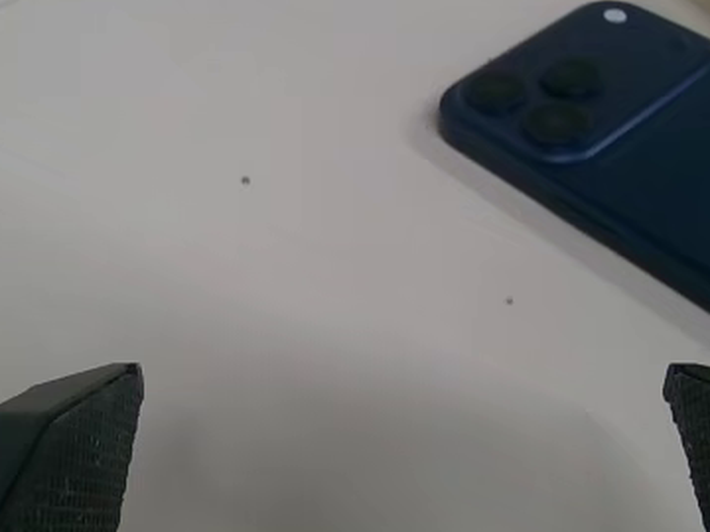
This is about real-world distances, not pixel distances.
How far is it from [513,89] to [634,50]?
38 mm

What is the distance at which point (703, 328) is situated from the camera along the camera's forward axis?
16.8 centimetres

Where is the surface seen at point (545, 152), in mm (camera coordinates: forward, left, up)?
(191, -46, 27)

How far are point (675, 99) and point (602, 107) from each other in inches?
0.78

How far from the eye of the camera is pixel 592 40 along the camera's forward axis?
219 millimetres

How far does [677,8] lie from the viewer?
0.825 ft

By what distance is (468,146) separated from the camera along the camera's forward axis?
205 mm

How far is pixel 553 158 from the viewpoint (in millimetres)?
189

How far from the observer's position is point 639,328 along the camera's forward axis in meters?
0.168

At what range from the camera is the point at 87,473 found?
0.081m

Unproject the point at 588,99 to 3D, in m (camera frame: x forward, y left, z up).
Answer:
(0.202, -0.059, 0.042)

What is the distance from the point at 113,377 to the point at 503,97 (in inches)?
5.50

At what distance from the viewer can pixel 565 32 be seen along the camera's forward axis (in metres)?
0.222

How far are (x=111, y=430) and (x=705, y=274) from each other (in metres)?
0.128

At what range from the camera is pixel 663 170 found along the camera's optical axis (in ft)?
0.606

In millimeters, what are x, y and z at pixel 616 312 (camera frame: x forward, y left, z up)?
(171, -57, -10)

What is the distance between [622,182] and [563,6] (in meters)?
0.095
